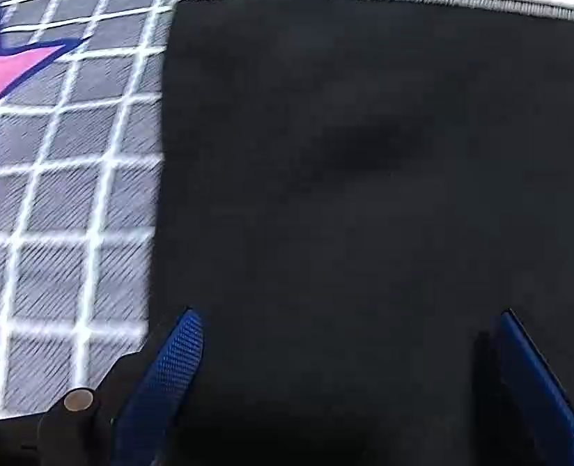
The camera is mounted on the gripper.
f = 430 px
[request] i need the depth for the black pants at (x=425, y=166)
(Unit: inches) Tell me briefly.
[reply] 5.5 inches from the camera.
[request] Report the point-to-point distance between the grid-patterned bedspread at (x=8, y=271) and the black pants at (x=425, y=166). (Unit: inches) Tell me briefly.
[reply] Looks like 6.9 inches.
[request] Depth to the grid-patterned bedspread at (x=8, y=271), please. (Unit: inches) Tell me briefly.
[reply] About 6.2 inches from the camera.
